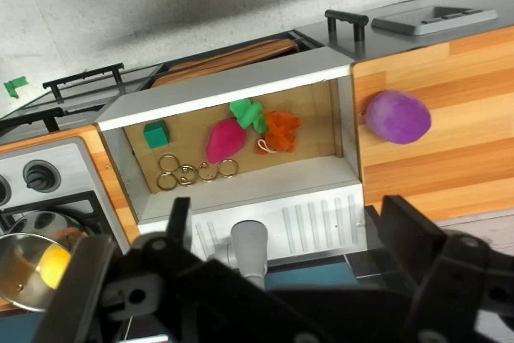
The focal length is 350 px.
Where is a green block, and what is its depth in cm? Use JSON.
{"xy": [156, 132], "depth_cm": 52.9}
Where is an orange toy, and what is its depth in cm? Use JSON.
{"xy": [283, 122], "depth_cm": 51.3}
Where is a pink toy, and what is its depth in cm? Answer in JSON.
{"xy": [228, 135], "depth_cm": 51.9}
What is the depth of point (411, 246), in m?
0.136
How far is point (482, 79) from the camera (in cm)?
40.8
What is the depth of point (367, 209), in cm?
48.1
